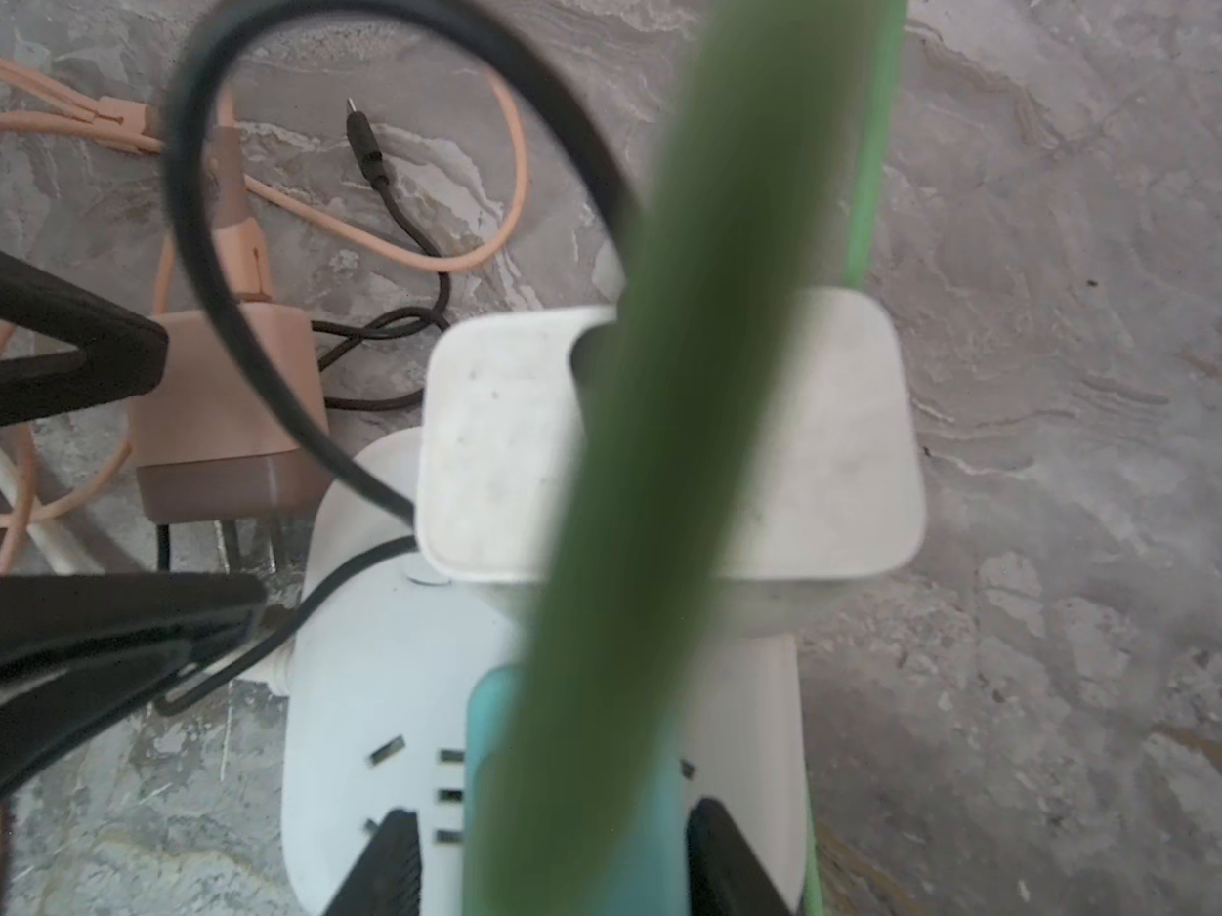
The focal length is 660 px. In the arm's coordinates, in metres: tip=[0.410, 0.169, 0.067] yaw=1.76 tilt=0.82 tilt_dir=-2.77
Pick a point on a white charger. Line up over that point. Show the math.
White charger: at (517, 463)
Going straight down, the gripper lands at: (529, 842)
Gap right in the picture ≈ 0.005 m
Gap up in the picture ≈ 0.042 m
Picture right, in the arm's axes = (cos(yaw), sin(yaw)) = (cos(1.76), sin(1.76)) = (-0.188, 0.982)
Picture up, in the arm's axes = (-sin(yaw), cos(yaw)) = (-0.982, -0.188)
Move = gap right × picture right + gap up × picture up = 0.005 × (-0.188, 0.982) + 0.042 × (-0.982, -0.188) = (-0.042, -0.003) m
Target = tip + move = (0.410, 0.169) + (-0.042, -0.003) = (0.368, 0.166) m
Distance to move = √((-0.042)² + (-0.003)²) = 0.042 m
Lined up to begin with (within 0.02 m)? 0.042 ≥ 0.02, so no
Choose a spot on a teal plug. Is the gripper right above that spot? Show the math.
Teal plug: at (658, 909)
Going straight down, the gripper lands at: (529, 842)
Gap right in the picture ≈ 0.018 m
Gap up in the picture ≈ -0.003 m
Picture right, in the arm's axes = (cos(yaw), sin(yaw)) = (cos(1.76), sin(1.76)) = (-0.188, 0.982)
Picture up, in the arm's axes = (-sin(yaw), cos(yaw)) = (-0.982, -0.188)
Move = gap right × picture right + gap up × picture up = 0.018 × (-0.188, 0.982) + (-0.003) × (-0.982, -0.188) = (0.000, 0.018) m
Target = tip + move = (0.410, 0.169) + (0.000, 0.018) = (0.410, 0.187) m
Distance to move = √(0.000² + 0.018²) = 0.018 m
Lined up (within 0.02 m)? 0.018 < 0.02, so yes
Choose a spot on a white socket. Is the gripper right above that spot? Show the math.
White socket: at (375, 687)
Going straight down, the gripper lands at: (529, 842)
Gap right in the picture ≈ -0.036 m
Gap up in the picture ≈ 0.021 m
Picture right, in the arm's axes = (cos(yaw), sin(yaw)) = (cos(1.76), sin(1.76)) = (-0.188, 0.982)
Picture up, in the arm's axes = (-sin(yaw), cos(yaw)) = (-0.982, -0.188)
Move = gap right × picture right + gap up × picture up = -0.036 × (-0.188, 0.982) + 0.021 × (-0.982, -0.188) = (-0.014, -0.039) m
Target = tip + move = (0.410, 0.169) + (-0.014, -0.039) = (0.396, 0.130) m
Distance to move = √((-0.014)² + (-0.039)²) = 0.041 m
Lined up (within 0.02 m)? 0.041 ≥ 0.02, so no
